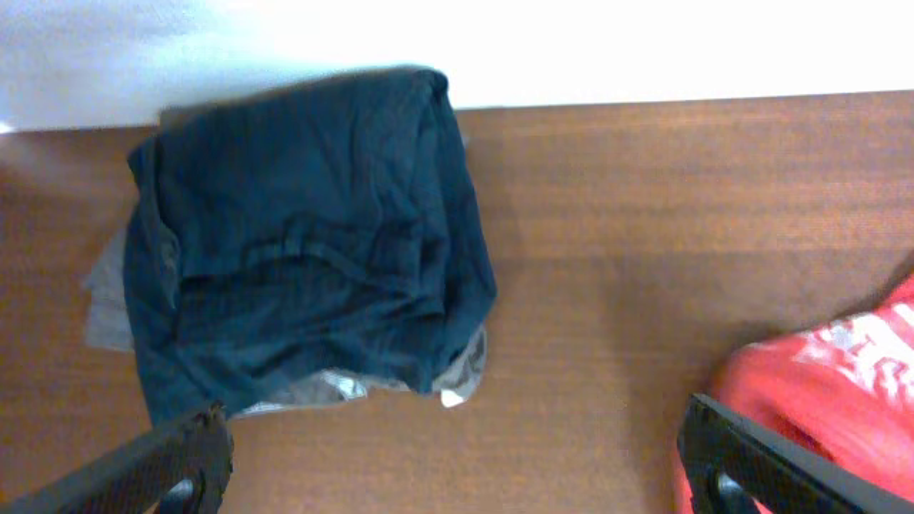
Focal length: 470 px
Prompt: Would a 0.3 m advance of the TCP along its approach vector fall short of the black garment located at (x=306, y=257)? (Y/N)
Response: N

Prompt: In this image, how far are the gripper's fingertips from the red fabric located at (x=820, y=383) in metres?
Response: 0.349 m, roughly.

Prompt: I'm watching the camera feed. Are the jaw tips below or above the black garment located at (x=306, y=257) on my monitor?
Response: In the photo, the jaw tips are below the black garment located at (x=306, y=257).

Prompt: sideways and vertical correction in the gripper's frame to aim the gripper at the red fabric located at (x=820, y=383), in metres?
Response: The sideways and vertical offset from the gripper's axis to the red fabric located at (x=820, y=383) is 0.257 m to the right and 0.150 m down.

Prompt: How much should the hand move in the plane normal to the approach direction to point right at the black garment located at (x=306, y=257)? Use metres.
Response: Go 0.114 m to the left and 0.081 m down.

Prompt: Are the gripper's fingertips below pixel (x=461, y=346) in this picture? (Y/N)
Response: Y.

